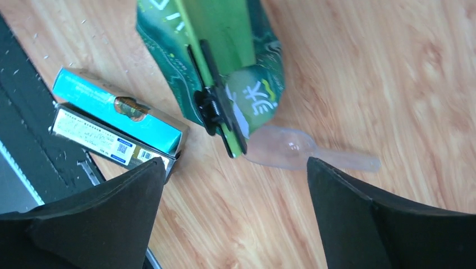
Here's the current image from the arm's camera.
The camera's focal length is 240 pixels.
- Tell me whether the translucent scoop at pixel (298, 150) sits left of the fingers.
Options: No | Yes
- No
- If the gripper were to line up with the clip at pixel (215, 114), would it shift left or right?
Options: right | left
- left
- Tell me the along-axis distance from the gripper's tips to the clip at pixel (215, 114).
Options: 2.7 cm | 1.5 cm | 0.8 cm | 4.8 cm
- 4.8 cm
